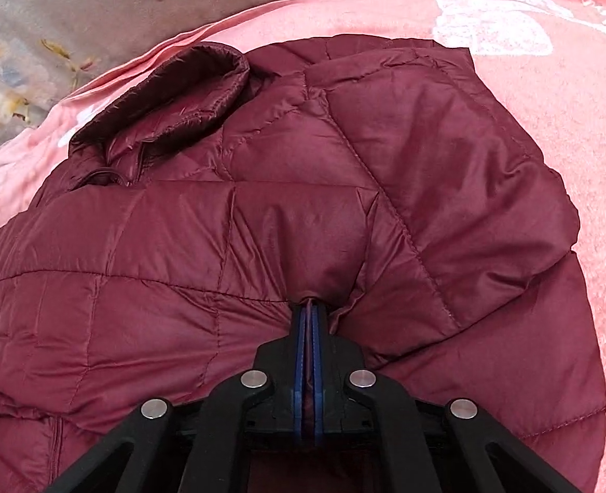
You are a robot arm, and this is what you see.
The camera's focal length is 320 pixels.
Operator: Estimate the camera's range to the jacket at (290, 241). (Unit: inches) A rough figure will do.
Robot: 5
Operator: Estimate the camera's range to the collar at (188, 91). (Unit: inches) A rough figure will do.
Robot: 10
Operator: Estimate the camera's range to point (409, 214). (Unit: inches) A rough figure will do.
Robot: 4
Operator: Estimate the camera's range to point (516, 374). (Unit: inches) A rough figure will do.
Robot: 3
